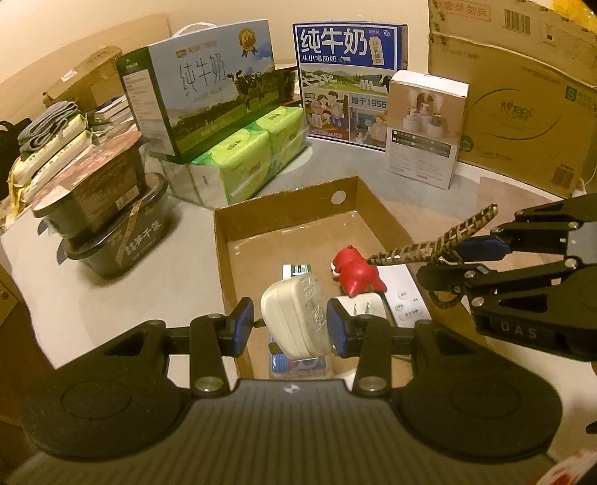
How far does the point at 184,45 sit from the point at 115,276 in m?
0.370

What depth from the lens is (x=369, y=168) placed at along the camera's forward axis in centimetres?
51.5

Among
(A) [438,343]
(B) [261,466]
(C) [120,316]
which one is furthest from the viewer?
(C) [120,316]

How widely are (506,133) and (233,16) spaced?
135.9 cm

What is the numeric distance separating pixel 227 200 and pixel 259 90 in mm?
234

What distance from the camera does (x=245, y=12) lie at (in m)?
1.048

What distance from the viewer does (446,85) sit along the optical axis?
1.166ft

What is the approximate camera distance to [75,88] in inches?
29.93

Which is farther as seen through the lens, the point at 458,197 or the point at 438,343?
the point at 458,197

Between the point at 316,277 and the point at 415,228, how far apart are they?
0.175 m

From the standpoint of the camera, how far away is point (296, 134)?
53.8 cm

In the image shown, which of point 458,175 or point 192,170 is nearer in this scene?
point 192,170

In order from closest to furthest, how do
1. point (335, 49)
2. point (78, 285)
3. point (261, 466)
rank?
point (261, 466)
point (78, 285)
point (335, 49)

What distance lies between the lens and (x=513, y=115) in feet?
1.236

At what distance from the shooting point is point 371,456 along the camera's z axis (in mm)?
37

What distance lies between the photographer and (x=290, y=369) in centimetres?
22.7

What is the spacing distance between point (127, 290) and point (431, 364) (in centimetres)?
41.4

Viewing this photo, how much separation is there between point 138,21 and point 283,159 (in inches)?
58.30

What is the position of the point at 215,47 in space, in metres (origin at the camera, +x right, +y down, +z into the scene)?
(-0.121, -0.301, 0.360)

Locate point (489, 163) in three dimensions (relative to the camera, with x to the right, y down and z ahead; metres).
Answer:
(0.432, -0.155, 0.477)

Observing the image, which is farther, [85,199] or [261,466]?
[85,199]

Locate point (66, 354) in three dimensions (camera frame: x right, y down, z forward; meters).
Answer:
(-0.330, 0.175, 0.281)

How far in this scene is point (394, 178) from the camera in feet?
1.592
